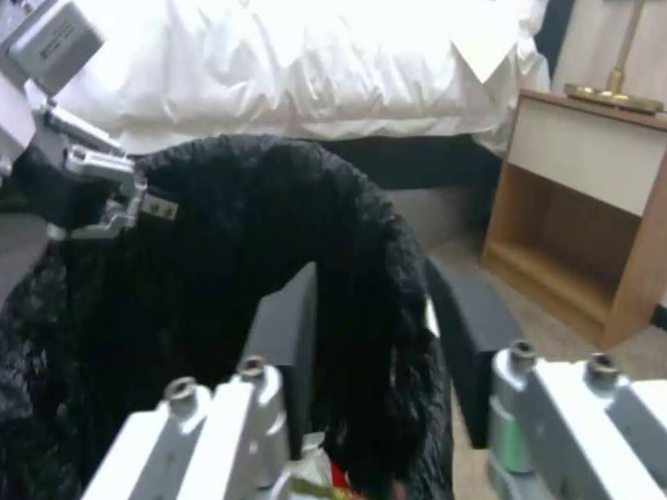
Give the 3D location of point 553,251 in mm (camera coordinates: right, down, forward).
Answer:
(736, 4, 1217)

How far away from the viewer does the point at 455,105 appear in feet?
3.14

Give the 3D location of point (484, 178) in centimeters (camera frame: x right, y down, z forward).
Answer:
(50.7, -17.9, 122.5)

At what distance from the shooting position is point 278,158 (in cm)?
29.8

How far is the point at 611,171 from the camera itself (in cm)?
87.4

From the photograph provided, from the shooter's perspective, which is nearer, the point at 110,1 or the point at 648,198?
the point at 110,1

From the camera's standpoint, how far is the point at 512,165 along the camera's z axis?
3.682ft

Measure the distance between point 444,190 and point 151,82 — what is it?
90.3cm

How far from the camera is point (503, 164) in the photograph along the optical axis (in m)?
1.11

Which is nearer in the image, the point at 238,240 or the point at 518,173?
the point at 238,240

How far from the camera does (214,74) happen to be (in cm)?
65.8

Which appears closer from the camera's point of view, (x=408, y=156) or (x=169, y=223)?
(x=169, y=223)

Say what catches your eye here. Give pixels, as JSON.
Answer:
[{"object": "wrapper", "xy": [315, 492]}]

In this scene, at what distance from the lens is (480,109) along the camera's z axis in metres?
0.99

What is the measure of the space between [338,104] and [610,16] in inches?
38.20

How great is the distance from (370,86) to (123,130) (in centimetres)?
49.6

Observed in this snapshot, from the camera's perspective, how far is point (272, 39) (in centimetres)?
69.3

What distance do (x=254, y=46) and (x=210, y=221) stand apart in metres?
0.45
